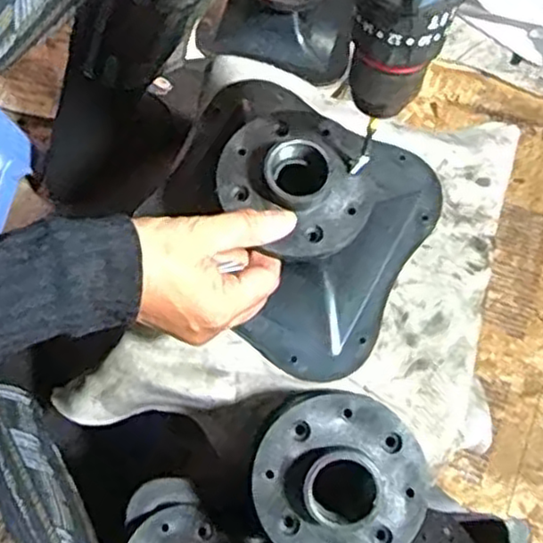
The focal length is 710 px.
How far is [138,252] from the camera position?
380 mm

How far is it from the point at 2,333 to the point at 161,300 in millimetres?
85

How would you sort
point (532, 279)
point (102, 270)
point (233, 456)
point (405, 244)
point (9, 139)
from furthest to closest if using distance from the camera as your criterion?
point (532, 279) > point (9, 139) > point (233, 456) > point (405, 244) > point (102, 270)

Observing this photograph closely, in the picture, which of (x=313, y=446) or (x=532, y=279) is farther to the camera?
(x=532, y=279)

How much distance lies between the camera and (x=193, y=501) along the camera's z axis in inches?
18.19

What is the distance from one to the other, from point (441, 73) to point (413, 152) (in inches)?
13.77

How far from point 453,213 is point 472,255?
1.32 inches

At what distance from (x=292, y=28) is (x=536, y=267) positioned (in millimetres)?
381

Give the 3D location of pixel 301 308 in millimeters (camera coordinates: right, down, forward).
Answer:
(20, 24, 469)

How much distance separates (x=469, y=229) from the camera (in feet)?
1.67

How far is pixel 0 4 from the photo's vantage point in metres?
0.46

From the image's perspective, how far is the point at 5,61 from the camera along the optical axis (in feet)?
1.64

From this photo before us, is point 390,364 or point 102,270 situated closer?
point 102,270

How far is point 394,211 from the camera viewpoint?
0.50 meters

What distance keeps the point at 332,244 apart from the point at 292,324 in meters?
0.07

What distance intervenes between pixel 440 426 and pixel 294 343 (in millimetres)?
109

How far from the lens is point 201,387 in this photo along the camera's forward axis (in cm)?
45.7

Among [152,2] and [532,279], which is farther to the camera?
[532,279]

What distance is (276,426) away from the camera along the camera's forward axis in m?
0.40

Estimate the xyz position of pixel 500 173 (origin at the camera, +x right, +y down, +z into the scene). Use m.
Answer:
(0.169, -0.073, 0.527)

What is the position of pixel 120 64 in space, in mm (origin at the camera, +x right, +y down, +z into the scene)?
(-132, -182, 611)

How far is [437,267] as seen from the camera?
50.2 centimetres

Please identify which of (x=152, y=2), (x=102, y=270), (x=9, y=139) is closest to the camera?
(x=102, y=270)
